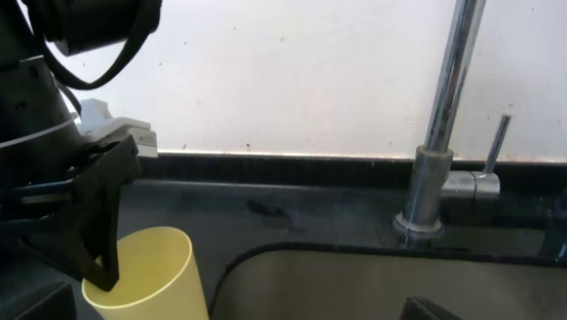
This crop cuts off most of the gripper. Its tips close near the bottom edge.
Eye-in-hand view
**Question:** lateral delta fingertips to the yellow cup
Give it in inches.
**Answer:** Left 2.2 inches.

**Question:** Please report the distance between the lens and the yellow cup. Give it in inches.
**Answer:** 8.4 inches.

